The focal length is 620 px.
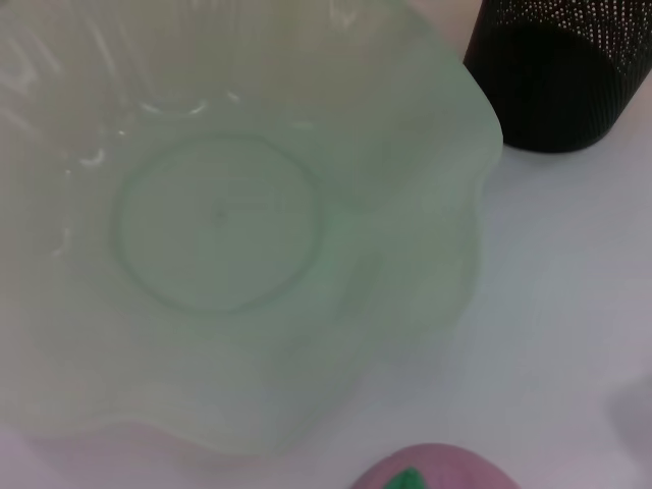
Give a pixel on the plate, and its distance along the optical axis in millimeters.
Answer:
(219, 223), 270 millimeters

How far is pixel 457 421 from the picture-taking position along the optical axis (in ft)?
0.783

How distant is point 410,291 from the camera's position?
0.820ft

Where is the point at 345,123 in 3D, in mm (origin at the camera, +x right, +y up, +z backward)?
(13, 59, -297)

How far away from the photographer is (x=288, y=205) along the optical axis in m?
0.278

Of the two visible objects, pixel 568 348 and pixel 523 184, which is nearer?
pixel 568 348

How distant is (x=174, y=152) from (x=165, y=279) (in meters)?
0.065

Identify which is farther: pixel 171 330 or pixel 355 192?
pixel 355 192

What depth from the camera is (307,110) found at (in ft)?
1.002

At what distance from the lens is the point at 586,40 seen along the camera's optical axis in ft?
0.805

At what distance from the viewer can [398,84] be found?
0.271 m

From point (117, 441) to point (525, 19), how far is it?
0.227 meters

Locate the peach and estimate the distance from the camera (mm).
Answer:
(434,471), 223 mm

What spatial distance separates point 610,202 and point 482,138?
8.9 cm

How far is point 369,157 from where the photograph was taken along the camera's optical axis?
0.940ft

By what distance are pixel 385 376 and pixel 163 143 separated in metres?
0.146

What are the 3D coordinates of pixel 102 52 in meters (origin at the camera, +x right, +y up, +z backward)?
(-0.095, 0.085, -0.274)

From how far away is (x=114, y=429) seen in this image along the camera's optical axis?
0.235m
